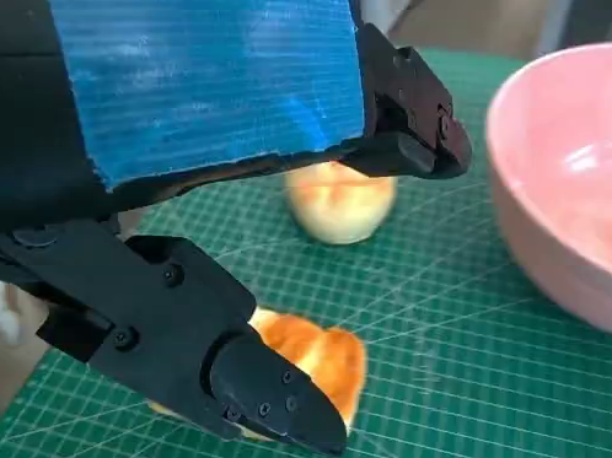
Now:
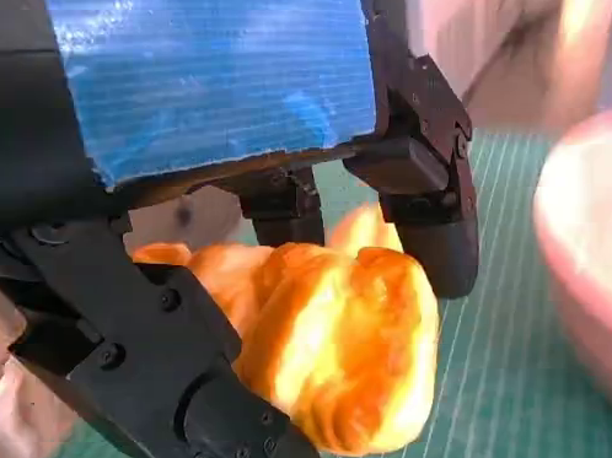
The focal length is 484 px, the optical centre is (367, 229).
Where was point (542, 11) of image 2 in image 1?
out of view
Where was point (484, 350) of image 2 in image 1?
[436, 253]
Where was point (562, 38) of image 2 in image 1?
out of view
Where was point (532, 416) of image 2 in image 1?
[474, 306]
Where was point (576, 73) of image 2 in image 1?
out of view
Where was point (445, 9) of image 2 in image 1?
out of view
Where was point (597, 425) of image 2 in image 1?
[525, 311]
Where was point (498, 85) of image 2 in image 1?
out of view
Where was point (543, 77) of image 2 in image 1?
out of view
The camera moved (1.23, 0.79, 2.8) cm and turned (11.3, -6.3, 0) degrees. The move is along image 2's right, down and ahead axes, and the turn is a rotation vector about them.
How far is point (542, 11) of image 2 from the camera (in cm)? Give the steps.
Same point in image 1: out of view, so can't triangulate
Depth by eye ≈ 276.0 cm
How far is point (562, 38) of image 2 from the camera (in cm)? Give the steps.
Same point in image 1: out of view, so can't triangulate
Depth by eye ≈ 240.6 cm
